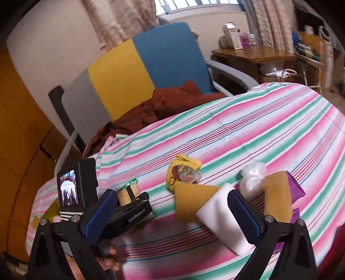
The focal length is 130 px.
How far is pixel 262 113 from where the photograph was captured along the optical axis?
0.27m

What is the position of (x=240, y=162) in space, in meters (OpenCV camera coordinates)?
(0.129, 0.022, 0.225)

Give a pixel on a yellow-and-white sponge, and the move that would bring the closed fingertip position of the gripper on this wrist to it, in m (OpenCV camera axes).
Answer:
[207, 204], offset (0.041, 0.028, 0.018)

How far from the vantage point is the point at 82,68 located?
0.78 m

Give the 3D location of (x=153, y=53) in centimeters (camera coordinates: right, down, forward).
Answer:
(-11.1, -60.7, 66.0)

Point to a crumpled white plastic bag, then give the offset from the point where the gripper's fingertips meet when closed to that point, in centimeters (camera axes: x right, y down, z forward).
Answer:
(252, 176), offset (11.8, 0.1, 3.8)

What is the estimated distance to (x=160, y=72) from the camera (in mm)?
726

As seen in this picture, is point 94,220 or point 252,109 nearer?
point 94,220

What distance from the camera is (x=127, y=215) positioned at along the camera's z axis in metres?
0.15

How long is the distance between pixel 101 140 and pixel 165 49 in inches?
26.37

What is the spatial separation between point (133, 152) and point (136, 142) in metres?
0.04

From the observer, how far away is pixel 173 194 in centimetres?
23.7

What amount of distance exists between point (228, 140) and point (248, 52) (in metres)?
0.82

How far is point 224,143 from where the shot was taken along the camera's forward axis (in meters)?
0.27

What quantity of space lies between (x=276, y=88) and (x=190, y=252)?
0.52m

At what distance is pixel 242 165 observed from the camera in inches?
8.68

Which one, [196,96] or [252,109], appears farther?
[196,96]

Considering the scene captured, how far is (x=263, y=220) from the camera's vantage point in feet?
0.20

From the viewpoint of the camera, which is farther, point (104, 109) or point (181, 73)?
point (104, 109)
